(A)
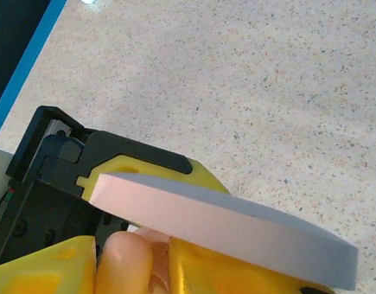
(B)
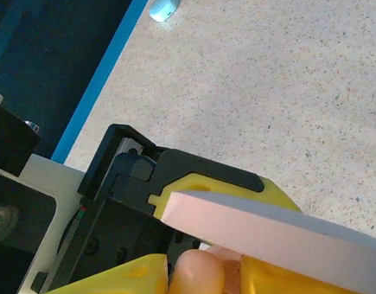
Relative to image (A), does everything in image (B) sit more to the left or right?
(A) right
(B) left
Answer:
A
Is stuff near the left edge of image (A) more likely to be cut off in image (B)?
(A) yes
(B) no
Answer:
B
